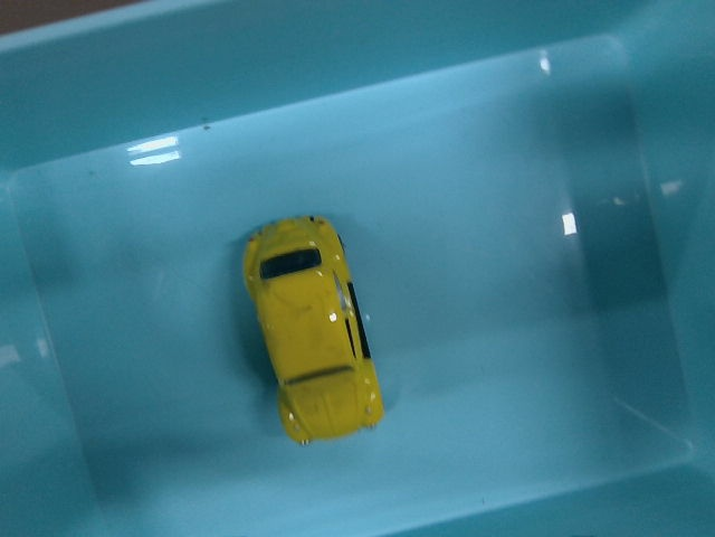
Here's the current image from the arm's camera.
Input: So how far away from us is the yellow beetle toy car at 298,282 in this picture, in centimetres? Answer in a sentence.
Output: The distance from the camera to the yellow beetle toy car at 298,282 is 22.0 cm.
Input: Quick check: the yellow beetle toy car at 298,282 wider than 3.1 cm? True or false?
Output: true
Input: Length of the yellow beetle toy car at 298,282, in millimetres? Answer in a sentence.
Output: The physical length of the yellow beetle toy car at 298,282 comes to roughly 101 mm.
